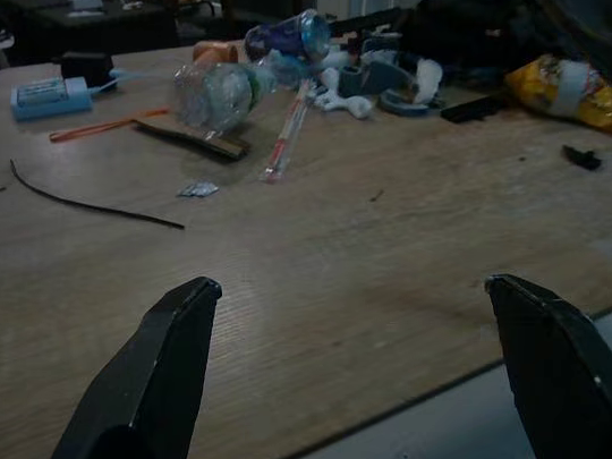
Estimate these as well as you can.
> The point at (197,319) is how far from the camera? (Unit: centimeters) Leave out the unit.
9.4
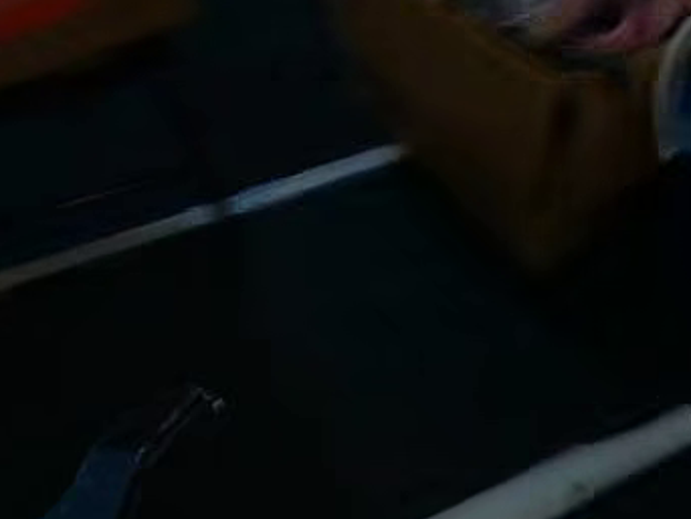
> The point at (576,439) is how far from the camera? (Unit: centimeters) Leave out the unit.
92.8
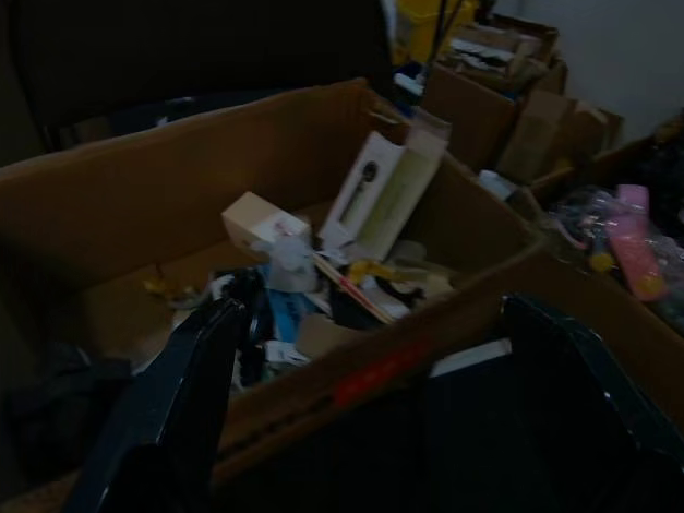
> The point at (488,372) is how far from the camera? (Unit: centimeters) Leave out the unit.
90.2
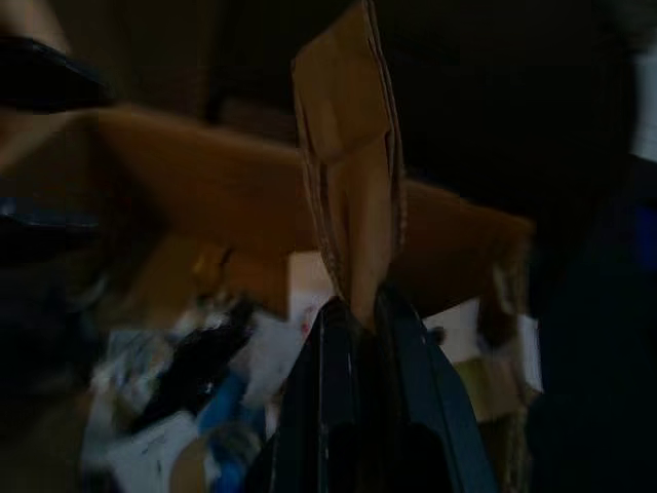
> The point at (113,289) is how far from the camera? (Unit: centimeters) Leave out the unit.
46.6
